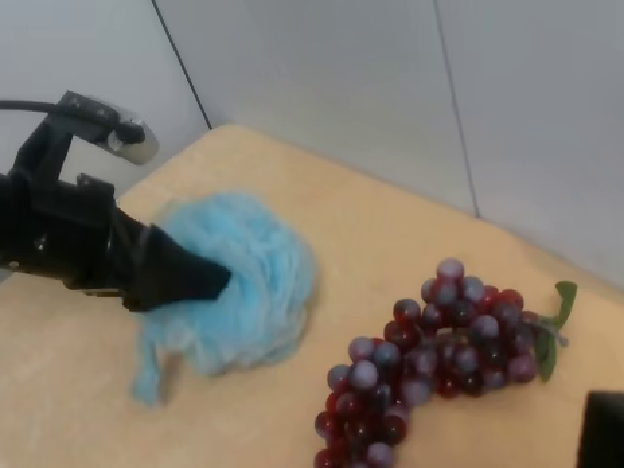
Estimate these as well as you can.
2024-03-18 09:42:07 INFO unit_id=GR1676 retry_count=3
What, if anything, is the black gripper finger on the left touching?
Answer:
It appears to be touching a fluffy light blue bath puff.
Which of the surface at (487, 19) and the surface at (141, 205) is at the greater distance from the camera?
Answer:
the surface at (141, 205)
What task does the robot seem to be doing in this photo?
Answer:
Grasping or moving a soft item
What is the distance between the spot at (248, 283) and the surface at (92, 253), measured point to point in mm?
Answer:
about 139 mm
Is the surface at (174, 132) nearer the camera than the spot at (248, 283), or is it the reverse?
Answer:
the spot at (248, 283)
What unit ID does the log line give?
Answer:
GR1676
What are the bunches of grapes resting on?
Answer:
A tan, wood-coloured surface
